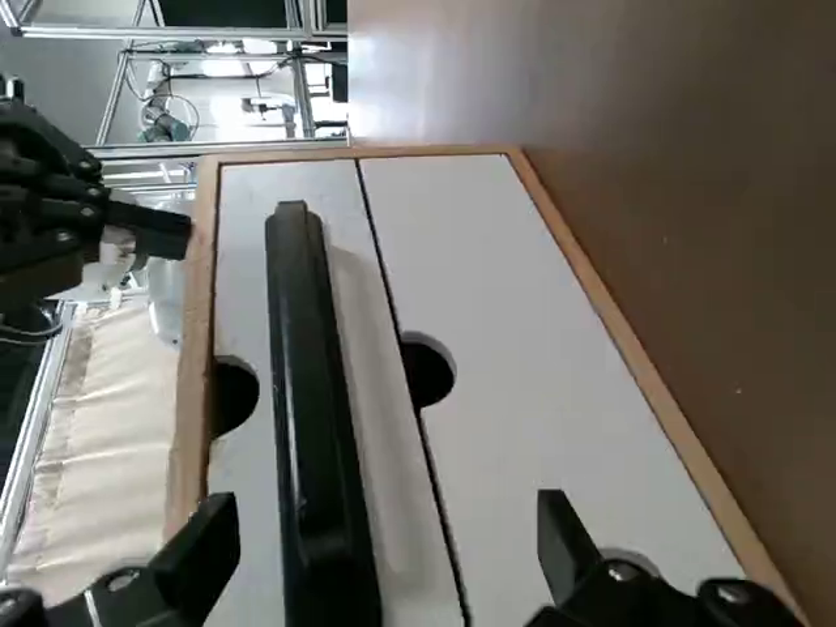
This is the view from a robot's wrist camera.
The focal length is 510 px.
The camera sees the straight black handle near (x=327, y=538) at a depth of 5.8 inches.
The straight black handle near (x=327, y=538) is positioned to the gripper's left.
